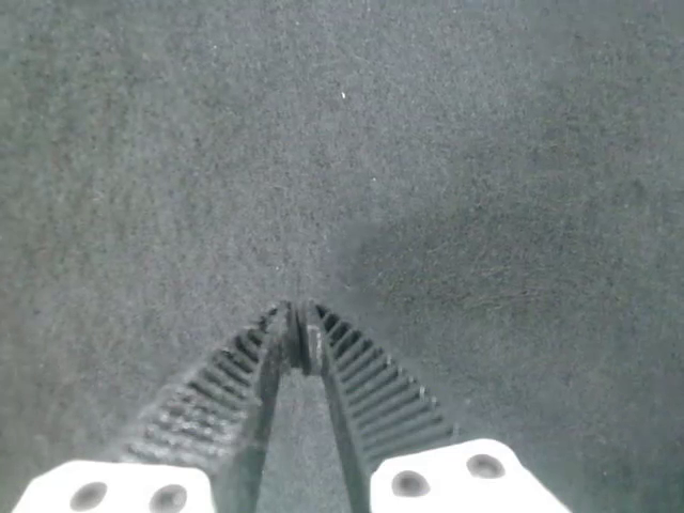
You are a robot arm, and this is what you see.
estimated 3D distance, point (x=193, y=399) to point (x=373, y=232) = 81 mm
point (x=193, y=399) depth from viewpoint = 91 mm
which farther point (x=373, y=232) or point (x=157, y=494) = Point (x=373, y=232)
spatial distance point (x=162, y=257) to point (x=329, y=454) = 82 mm
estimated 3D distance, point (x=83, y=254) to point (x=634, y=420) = 182 mm
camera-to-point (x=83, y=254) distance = 155 mm
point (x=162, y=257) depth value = 155 mm
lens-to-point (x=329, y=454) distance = 154 mm
